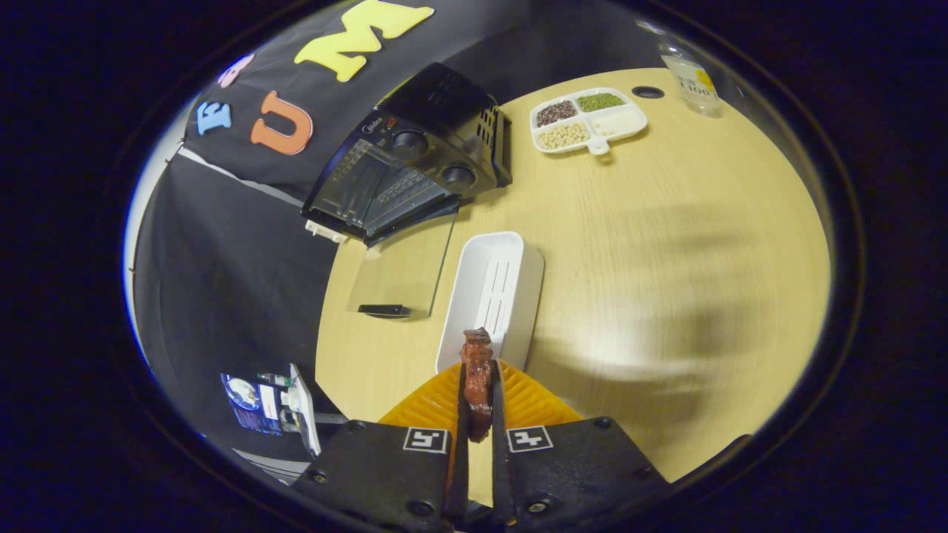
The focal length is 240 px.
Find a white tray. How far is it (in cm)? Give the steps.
Location: (492, 296)
Endpoints: (451, 297), (535, 314)
Size in the image = sqrt((535 - 451)**2 + (314 - 297)**2) = 86 px
True size ~ 8.1 cm
Distance from the camera = focal length * true size / size in the image = 240 * 8.1 / 86 = 22.6 cm
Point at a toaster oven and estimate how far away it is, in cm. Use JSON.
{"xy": [415, 159], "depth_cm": 22.8}
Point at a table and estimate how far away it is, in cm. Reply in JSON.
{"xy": [666, 259], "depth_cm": 15.4}
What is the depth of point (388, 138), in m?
0.195
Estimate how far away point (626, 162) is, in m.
0.201
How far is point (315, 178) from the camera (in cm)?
71.3
